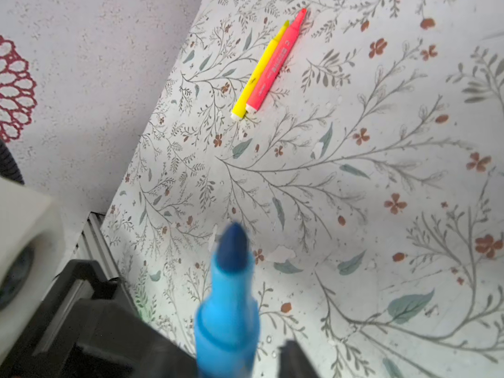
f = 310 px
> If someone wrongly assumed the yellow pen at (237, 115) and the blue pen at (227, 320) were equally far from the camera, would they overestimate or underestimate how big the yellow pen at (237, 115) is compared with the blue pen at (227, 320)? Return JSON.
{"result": "underestimate"}
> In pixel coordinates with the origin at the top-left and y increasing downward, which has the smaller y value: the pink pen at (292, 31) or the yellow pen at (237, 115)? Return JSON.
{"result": "the pink pen"}
